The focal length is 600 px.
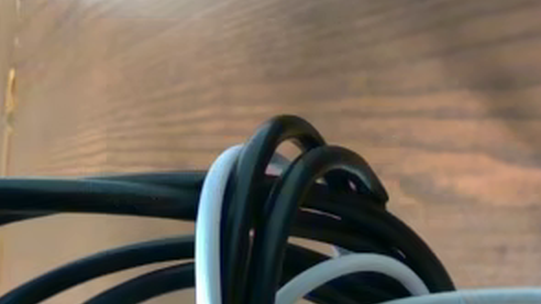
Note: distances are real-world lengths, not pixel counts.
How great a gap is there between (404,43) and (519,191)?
0.282 ft

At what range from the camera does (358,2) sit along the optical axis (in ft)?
0.973

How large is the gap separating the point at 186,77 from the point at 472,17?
23.3 cm

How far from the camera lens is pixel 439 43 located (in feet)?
0.839

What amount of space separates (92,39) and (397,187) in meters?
0.431

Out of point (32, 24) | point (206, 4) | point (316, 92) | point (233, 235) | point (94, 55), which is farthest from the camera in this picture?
point (32, 24)

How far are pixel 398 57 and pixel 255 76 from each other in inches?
4.34

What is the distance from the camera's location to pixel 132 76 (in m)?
0.508

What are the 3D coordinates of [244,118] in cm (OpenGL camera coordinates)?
(-1.7, 2.1, -36.6)

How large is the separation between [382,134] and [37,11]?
0.657 meters

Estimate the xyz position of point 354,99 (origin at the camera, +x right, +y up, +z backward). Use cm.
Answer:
(4.0, 2.5, -29.2)

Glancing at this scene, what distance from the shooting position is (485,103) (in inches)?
9.30

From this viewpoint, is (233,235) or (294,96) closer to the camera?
(233,235)

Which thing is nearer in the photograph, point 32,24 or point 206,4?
point 206,4

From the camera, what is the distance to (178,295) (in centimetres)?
40.8

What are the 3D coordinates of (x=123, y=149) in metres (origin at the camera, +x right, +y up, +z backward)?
(-0.129, 0.002, -0.512)

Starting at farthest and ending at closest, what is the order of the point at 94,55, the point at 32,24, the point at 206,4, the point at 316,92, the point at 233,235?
1. the point at 32,24
2. the point at 94,55
3. the point at 206,4
4. the point at 316,92
5. the point at 233,235

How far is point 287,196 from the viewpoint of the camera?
10.3 cm

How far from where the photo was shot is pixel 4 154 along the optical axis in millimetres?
858

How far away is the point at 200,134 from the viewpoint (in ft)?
1.337

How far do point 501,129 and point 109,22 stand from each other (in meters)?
0.434

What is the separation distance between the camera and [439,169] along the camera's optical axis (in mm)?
250

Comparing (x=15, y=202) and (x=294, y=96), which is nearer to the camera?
(x=15, y=202)
